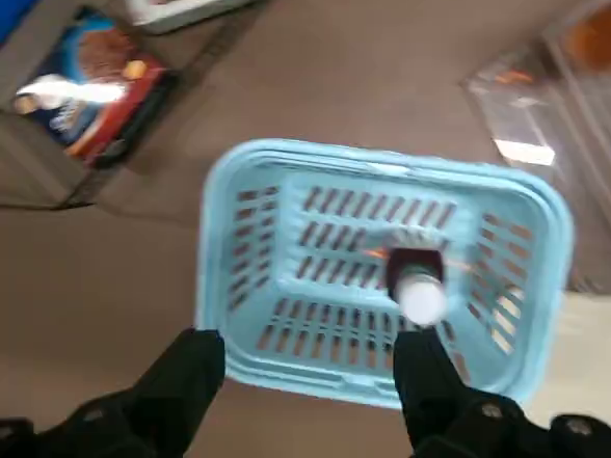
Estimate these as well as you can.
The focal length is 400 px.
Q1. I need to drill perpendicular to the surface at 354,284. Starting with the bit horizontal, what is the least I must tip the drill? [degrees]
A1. 86

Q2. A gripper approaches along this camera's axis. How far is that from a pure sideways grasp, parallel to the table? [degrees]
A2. 76

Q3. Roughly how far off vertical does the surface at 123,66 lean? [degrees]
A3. 88

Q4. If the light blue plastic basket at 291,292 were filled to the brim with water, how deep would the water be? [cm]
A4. 17.9

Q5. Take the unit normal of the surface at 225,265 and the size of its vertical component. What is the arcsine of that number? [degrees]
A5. 7

